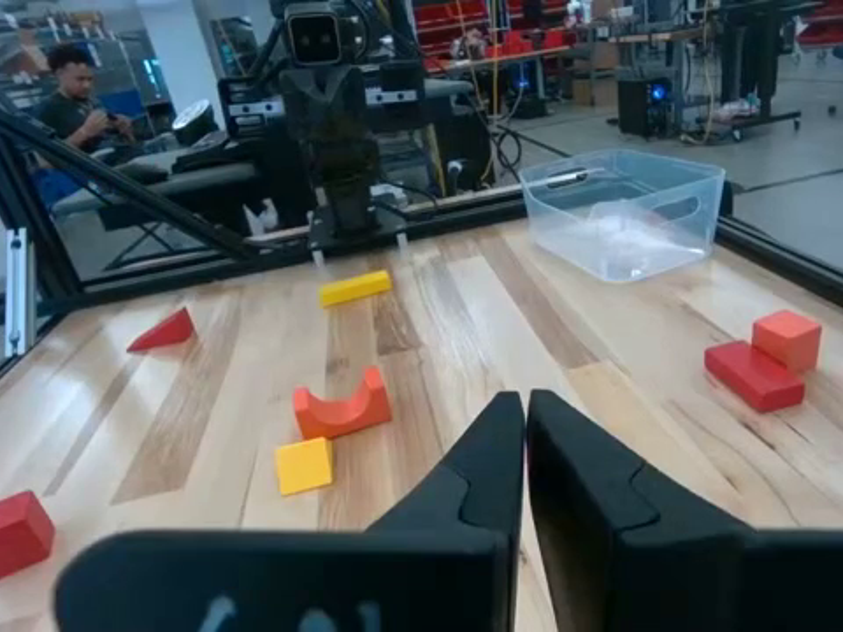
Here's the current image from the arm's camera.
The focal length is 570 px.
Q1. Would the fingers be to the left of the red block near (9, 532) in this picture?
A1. no

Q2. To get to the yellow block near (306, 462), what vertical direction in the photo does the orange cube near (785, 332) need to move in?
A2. down

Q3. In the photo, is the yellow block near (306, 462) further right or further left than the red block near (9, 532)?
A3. right

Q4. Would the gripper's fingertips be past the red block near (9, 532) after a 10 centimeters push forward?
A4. no

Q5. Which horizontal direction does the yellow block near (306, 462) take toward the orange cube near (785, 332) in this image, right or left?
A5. right

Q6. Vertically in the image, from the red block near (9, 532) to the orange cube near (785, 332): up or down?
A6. up

